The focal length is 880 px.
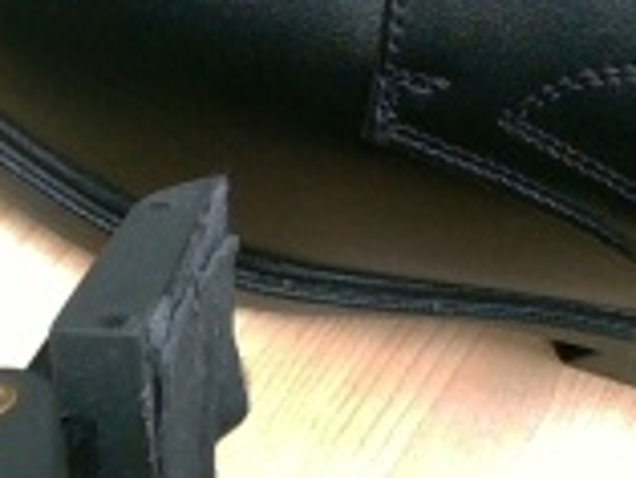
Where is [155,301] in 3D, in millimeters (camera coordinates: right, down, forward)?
(-14, 5, 77)

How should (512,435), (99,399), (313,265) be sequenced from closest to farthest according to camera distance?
(99,399) → (313,265) → (512,435)

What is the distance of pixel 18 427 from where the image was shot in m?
0.068

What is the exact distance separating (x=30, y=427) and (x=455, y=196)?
0.293ft

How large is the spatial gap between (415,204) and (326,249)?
0.067 feet

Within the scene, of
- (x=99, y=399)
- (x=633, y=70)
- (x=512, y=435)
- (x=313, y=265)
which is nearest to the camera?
(x=99, y=399)

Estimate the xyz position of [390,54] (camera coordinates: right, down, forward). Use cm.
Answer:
(1.1, -2.8, 13.1)

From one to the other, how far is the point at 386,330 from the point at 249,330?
0.030m

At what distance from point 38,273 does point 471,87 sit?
0.087 meters

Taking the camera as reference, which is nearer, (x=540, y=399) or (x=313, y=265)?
(x=313, y=265)

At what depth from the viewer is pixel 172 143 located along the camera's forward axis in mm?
138

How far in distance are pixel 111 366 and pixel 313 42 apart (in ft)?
0.242

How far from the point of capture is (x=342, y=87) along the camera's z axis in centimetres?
13.4

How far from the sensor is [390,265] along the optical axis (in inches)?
6.24

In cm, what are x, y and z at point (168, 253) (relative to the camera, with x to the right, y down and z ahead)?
(-1.4, 0.1, 8.6)

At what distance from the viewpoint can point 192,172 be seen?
0.142m

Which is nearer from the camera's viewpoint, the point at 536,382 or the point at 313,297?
the point at 313,297

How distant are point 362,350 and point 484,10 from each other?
0.080 meters

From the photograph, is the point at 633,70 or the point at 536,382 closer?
the point at 633,70

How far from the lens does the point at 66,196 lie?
0.510ft

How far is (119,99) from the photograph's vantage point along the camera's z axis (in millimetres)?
142

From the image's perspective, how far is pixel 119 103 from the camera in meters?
0.141

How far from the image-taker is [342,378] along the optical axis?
179mm
